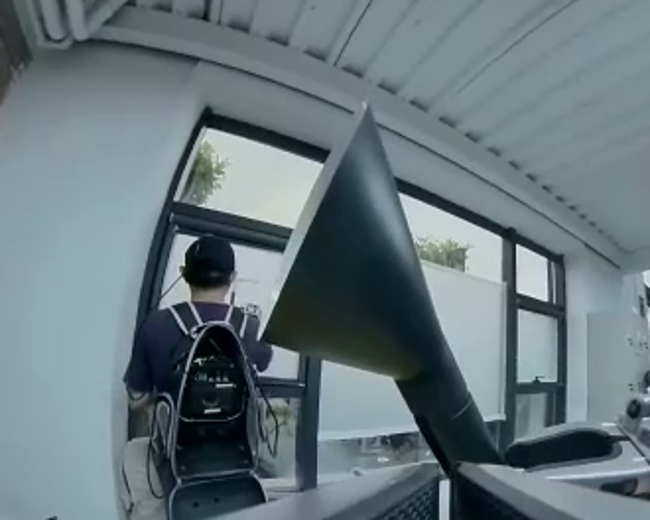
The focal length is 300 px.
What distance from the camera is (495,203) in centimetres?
227.6

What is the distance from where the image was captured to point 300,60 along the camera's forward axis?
1752 millimetres

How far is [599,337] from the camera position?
1978mm

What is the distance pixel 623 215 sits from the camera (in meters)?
2.109

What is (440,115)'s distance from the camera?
1952 mm

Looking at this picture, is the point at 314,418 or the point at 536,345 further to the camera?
the point at 536,345

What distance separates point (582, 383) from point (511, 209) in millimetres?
1990

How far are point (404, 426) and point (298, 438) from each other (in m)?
0.727

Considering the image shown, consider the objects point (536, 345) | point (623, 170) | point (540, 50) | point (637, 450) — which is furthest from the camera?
point (536, 345)

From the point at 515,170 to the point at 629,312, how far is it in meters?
1.809

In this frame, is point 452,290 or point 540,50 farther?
point 452,290

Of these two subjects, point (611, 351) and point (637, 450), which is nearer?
point (637, 450)

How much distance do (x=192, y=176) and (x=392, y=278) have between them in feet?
6.556

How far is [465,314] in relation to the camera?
2154 millimetres

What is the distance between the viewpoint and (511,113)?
5.624ft

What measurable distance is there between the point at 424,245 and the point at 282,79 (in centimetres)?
146.8

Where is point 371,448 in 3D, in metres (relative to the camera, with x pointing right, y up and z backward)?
(0.226, -1.209, -1.695)

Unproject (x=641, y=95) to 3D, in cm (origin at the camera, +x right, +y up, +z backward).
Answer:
(178.0, 119.7, -109.4)

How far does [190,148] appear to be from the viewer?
182.6 cm

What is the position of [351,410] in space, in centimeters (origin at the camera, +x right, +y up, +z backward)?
(11.8, -92.0, -171.3)

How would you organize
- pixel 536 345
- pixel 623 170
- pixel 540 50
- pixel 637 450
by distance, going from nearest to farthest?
1. pixel 637 450
2. pixel 540 50
3. pixel 623 170
4. pixel 536 345

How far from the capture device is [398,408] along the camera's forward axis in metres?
1.795

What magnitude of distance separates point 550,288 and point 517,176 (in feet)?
4.840
